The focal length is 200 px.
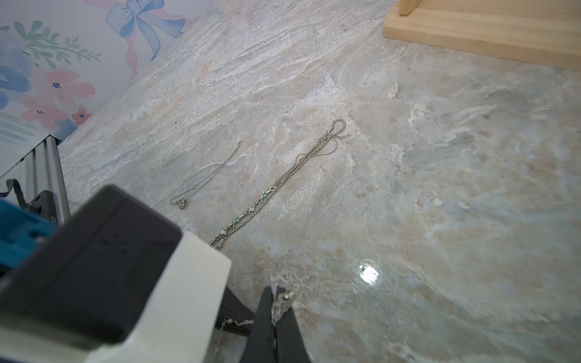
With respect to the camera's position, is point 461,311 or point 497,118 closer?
point 461,311

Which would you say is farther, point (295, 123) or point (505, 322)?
point (295, 123)

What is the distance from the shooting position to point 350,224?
0.174m

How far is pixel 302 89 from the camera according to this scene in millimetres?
270

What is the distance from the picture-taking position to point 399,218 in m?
0.164

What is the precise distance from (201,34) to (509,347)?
24.03 inches

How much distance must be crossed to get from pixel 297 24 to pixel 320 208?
12.44 inches

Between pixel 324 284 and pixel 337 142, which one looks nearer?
pixel 324 284

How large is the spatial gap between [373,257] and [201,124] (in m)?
0.276

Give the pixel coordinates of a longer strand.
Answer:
[283,185]

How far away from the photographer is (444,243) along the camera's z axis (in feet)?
0.484

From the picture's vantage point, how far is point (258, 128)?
0.864 ft

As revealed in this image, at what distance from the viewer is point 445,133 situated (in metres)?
0.183

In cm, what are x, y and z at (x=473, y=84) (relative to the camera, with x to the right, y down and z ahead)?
(18.9, -8.7, 19.6)

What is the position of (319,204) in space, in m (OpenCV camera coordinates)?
(0.039, 0.020, 0.191)

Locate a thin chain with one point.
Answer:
[207, 175]

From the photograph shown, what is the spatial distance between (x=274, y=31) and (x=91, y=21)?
0.407 metres

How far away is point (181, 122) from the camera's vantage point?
32.6cm

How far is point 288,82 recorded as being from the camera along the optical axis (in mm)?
287
